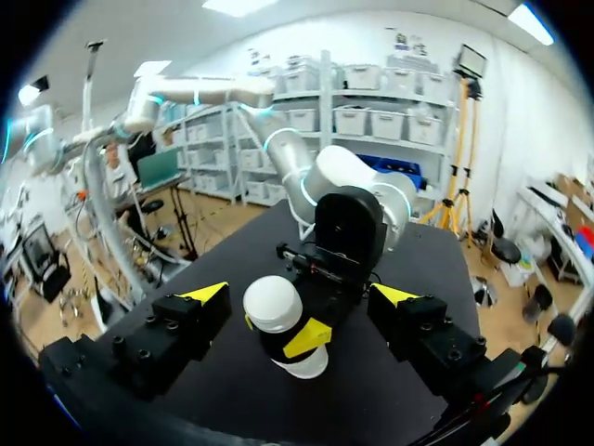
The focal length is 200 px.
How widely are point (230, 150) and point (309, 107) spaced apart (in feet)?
3.711

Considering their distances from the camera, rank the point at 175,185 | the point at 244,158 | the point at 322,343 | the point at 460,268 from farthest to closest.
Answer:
the point at 244,158, the point at 175,185, the point at 460,268, the point at 322,343

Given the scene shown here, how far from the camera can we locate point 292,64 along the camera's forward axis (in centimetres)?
140.9

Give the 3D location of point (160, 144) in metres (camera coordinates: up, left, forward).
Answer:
(1.447, 2.734, 2.851)

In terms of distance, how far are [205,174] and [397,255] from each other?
294.6 centimetres

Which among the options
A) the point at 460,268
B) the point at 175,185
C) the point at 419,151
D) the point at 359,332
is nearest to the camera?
the point at 359,332

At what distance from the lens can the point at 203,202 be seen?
2.674 metres

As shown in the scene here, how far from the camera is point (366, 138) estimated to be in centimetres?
151.2

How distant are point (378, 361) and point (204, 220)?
91.78 inches

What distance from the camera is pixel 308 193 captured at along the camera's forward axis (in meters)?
0.373

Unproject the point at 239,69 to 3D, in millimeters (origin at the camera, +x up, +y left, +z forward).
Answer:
(2201, 903, 2142)

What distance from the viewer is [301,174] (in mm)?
410

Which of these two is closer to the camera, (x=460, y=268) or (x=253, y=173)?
(x=460, y=268)

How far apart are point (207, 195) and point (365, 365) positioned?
10.386 ft

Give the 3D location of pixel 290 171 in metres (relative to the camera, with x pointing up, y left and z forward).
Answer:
(0.106, 0.023, 0.425)

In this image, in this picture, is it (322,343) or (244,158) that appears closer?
(322,343)

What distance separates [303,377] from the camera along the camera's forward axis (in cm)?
21.0

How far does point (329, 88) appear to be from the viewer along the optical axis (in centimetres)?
143.5

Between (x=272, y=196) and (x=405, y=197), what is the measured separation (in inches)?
76.07

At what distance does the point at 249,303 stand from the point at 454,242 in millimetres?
626

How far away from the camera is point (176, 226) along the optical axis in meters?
2.068

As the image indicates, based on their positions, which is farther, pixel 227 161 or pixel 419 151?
pixel 227 161

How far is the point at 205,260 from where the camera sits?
46.0 cm
